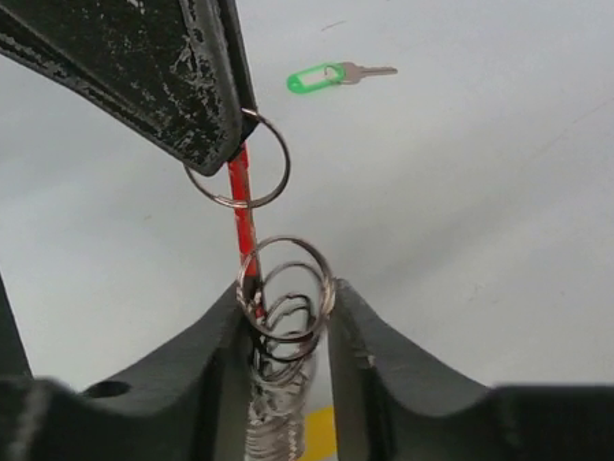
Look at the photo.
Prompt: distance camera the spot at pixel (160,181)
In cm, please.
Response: 37.5 cm

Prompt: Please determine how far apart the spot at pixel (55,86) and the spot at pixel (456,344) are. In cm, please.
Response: 35.7 cm

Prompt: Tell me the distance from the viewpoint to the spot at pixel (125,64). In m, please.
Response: 0.097 m

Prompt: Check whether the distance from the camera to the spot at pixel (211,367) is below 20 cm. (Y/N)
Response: Y

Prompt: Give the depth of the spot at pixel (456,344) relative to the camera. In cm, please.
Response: 32.0 cm

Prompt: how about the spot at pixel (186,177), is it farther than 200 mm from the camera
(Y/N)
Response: Y

